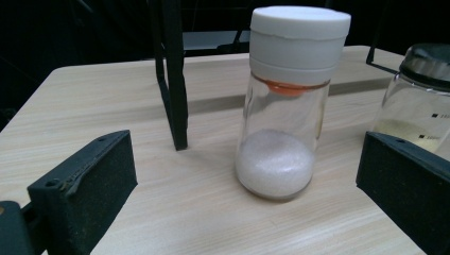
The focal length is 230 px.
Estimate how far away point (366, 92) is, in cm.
38.2
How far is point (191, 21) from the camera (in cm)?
199.8
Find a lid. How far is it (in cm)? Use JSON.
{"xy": [426, 64], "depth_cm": 18.0}
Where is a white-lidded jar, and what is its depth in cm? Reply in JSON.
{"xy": [298, 34], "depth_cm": 11.9}
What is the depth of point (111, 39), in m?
2.008
